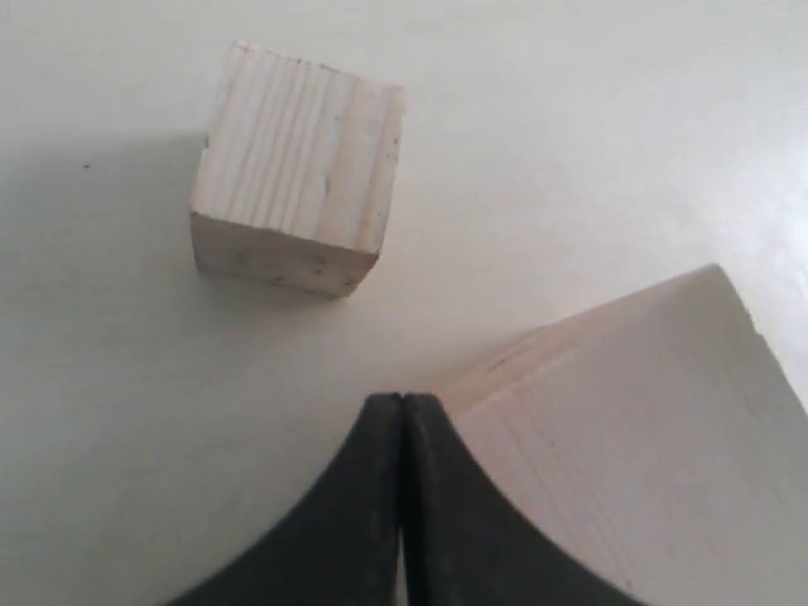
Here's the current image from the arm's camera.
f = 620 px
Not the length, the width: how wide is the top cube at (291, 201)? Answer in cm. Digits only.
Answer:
4.8
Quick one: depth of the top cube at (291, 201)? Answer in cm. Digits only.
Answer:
15.7
